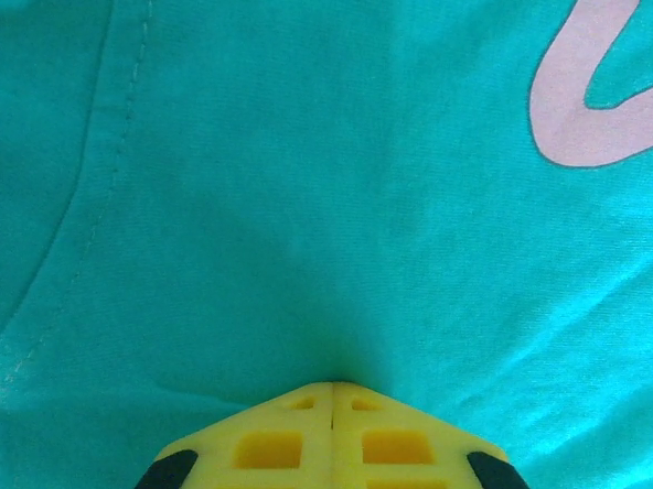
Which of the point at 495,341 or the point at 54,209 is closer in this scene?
the point at 54,209

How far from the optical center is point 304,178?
0.078 m

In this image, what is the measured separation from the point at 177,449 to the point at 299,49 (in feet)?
0.216

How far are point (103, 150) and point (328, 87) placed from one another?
0.129ft

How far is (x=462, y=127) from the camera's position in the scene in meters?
0.080

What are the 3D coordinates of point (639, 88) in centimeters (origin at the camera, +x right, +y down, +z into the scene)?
(6.0, -3.0, 8.2)

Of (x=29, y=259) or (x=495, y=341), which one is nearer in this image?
(x=29, y=259)

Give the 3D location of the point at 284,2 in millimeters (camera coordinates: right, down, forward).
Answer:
(-7, -38, 68)

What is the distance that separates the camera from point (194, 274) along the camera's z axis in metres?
0.081

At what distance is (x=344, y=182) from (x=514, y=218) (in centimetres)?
3.6

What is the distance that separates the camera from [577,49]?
0.078 metres

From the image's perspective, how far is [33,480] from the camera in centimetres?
8.5

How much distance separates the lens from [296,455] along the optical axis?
0.235 feet

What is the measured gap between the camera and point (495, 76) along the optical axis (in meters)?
0.078

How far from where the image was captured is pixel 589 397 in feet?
0.338

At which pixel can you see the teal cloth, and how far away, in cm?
[298, 178], 7.8 cm
